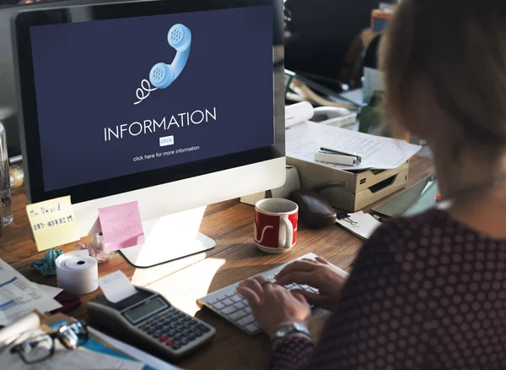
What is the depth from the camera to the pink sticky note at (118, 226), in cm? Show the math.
Opposite edges: (117, 204), (125, 248)
Physical size across the line of sight ~ 8.6 cm
Apparent size = sqrt((125 - 117)**2 + (248 - 204)**2) = 45 px
Focal length ~ 660 px
Depth = focal length * physical size / apparent size = 660 * 8.6 / 45 = 126.1 cm
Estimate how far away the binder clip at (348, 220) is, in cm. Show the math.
Opposite edges: (336, 220), (361, 222)
Physical size across the line of sight ~ 5.9 cm
Apparent size = sqrt((361 - 336)**2 + (222 - 220)**2) = 25 px
Depth = focal length * physical size / apparent size = 660 * 5.9 / 25 = 155.8 cm
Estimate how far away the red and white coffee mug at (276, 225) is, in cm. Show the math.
Opposite edges: (276, 197), (276, 253)
Physical size across the line of sight ~ 11.7 cm
Apparent size = 253 - 197 = 56 px
Depth = focal length * physical size / apparent size = 660 * 11.7 / 56 = 137.9 cm
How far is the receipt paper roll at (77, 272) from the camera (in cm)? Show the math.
Opposite edges: (77, 250), (77, 295)
Physical size across the line of sight ~ 8.2 cm
Apparent size = 295 - 250 = 45 px
Depth = focal length * physical size / apparent size = 660 * 8.2 / 45 = 120.3 cm
